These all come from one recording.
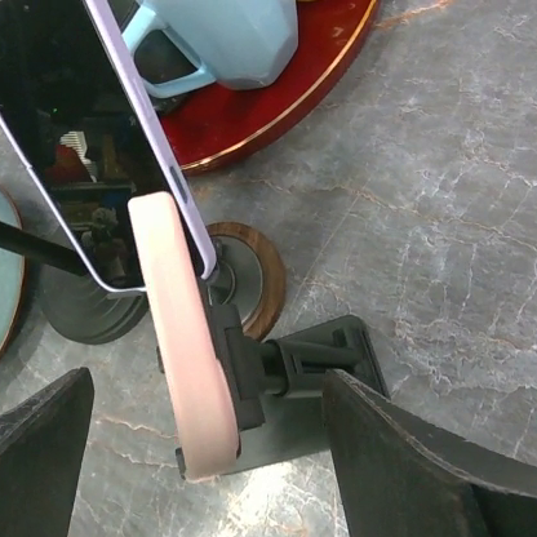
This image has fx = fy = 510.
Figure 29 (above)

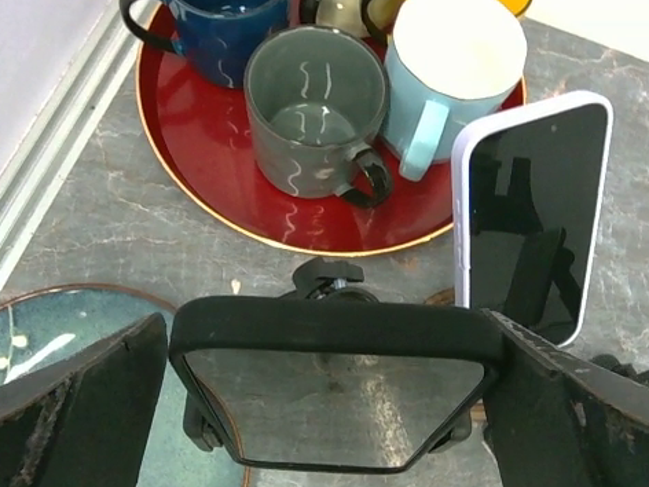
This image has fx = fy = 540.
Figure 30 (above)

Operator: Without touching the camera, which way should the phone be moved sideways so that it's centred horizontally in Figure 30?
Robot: left
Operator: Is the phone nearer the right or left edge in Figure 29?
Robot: left
